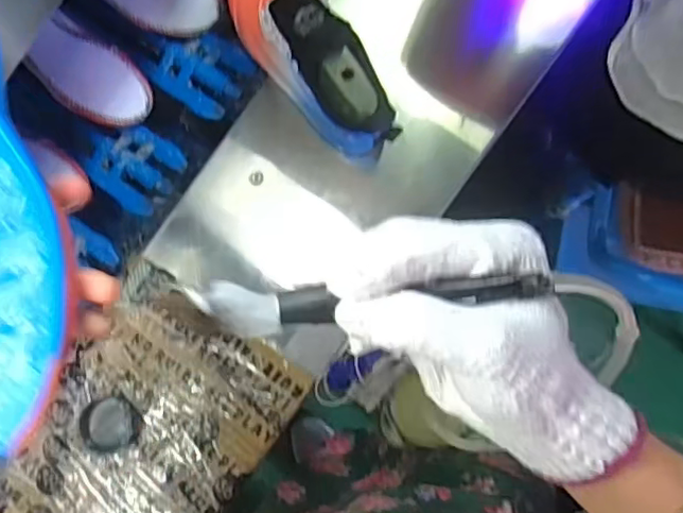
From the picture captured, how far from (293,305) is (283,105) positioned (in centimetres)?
43.5

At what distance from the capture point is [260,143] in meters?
0.68

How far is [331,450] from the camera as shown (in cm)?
83.2

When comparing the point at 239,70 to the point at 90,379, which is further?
the point at 239,70

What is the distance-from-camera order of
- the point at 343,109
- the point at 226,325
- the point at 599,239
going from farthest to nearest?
the point at 599,239
the point at 343,109
the point at 226,325

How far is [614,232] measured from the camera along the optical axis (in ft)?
3.02

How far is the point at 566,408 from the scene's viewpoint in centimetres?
30.0

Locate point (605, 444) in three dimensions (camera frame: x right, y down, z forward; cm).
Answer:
(11.0, 8.3, 31.3)

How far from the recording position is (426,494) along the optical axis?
573 millimetres

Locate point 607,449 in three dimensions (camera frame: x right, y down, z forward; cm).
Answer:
(11.1, 8.5, 31.4)

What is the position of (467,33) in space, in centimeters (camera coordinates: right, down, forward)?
(11.8, -22.8, 68.4)

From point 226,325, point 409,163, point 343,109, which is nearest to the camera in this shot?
point 226,325

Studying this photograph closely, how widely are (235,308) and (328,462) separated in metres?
0.58

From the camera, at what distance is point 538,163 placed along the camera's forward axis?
1114mm

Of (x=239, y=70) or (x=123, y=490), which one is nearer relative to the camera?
(x=123, y=490)

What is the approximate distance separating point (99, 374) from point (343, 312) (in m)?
0.48

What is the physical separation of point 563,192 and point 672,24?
46.1 centimetres

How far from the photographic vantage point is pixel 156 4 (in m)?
0.69

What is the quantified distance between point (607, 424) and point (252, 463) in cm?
41.8

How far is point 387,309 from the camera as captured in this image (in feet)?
0.90

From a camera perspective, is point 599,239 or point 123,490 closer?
point 123,490

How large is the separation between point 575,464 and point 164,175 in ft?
1.77

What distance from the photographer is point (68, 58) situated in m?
0.67
